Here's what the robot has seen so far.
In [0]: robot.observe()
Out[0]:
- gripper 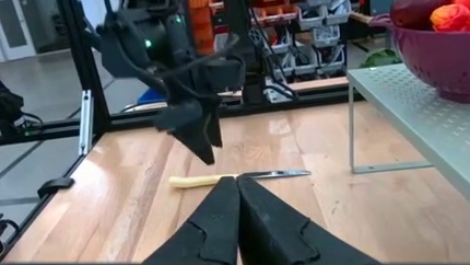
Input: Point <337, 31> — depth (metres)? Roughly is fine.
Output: Looks like 2.29 meters.
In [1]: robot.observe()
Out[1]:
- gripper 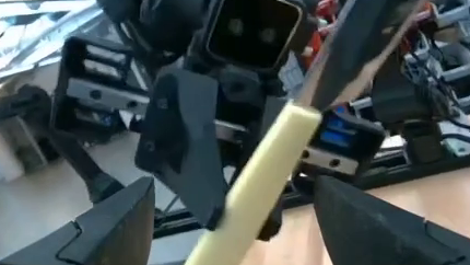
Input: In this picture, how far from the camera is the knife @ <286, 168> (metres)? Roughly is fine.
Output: Maybe 0.11 meters.
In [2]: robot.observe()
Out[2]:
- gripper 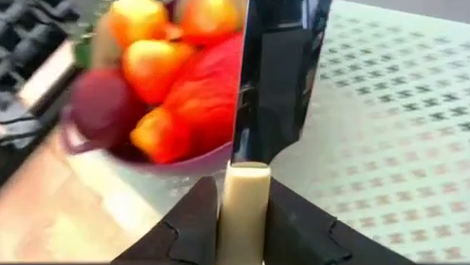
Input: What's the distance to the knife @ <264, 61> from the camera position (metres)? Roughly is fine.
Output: It's roughly 0.10 meters from the lens.
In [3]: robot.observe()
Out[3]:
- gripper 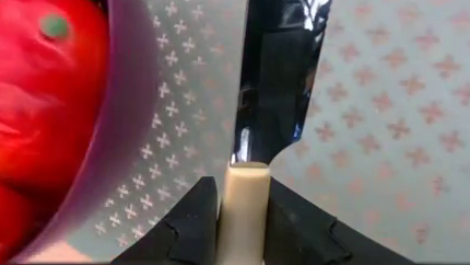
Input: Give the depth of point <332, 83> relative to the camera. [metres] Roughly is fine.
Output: I'd estimate 0.14 meters.
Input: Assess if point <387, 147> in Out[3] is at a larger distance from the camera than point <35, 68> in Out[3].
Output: yes
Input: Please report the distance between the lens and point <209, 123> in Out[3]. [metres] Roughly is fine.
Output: About 0.16 meters from the camera.
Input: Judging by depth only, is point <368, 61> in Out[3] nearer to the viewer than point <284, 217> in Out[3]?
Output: no
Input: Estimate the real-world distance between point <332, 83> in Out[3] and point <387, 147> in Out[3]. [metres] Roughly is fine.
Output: Estimated: 0.03 meters.
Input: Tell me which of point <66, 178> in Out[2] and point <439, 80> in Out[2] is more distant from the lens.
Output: Point <66, 178> in Out[2] is deeper.
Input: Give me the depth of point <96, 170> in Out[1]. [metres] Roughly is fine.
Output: Close to 0.75 meters.
